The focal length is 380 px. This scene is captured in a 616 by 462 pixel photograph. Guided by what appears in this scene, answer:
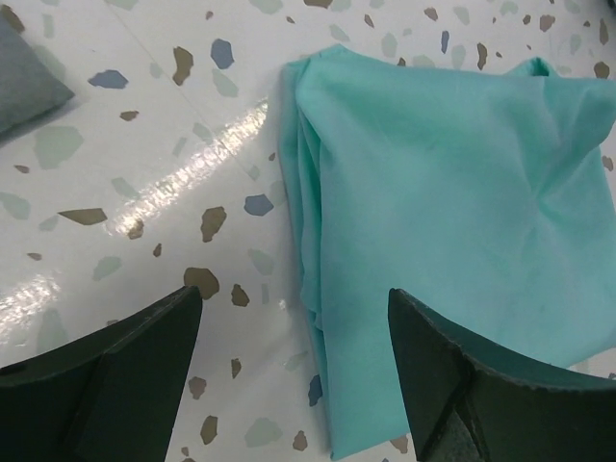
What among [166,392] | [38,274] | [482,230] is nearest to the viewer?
[166,392]

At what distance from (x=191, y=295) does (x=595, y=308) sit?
0.940 feet

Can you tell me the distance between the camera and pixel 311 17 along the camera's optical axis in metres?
0.216

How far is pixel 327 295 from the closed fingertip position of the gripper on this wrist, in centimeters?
4.3

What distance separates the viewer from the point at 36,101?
0.151 m

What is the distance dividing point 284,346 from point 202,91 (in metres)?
0.140

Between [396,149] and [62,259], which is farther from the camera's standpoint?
[396,149]

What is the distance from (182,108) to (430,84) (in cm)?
13.5

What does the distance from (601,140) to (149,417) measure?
1.019ft

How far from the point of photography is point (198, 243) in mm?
188

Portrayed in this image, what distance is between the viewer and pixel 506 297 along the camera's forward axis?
0.788ft

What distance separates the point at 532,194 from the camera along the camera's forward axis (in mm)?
251

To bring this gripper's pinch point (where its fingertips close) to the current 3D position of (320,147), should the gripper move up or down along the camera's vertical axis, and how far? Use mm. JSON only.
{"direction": "up", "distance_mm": 67}

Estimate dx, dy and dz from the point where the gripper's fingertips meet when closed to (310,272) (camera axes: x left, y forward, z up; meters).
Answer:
(-0.006, 0.043, 0.005)

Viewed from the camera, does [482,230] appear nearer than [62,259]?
No

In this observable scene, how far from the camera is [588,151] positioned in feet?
0.850

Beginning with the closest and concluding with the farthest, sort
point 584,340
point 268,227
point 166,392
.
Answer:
1. point 166,392
2. point 268,227
3. point 584,340

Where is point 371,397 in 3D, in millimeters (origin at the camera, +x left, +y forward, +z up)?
(-30, 196, -86)

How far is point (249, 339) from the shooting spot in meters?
0.197

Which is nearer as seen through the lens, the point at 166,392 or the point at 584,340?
the point at 166,392

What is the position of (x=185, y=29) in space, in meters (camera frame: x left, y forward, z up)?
(0.066, 0.189, 0.104)

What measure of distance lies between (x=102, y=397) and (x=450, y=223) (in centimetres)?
19.8

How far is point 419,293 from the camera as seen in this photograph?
213 mm

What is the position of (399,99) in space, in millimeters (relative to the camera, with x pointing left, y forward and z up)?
(-47, 203, 73)

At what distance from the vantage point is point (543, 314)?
0.827 feet

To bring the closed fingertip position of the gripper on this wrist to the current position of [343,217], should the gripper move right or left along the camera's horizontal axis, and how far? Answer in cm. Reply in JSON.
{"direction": "right", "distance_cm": 2.3}

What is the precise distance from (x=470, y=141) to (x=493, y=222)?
0.176ft
